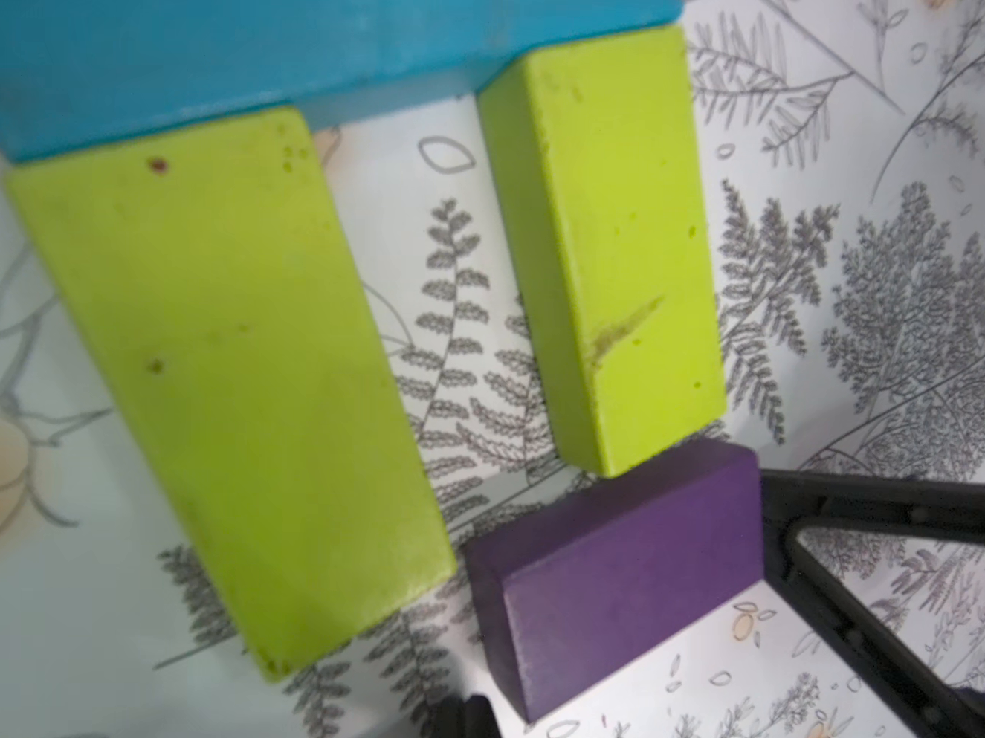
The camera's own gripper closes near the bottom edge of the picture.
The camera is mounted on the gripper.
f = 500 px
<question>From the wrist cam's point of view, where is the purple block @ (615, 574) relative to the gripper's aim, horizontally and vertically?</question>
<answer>Lining the jaws up with the purple block @ (615, 574) requires a translation of 2.8cm to the right and 2.8cm up.</answer>
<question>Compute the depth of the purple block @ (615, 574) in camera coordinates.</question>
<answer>Along the camera's viewing axis, the purple block @ (615, 574) is 8.8cm out.</answer>
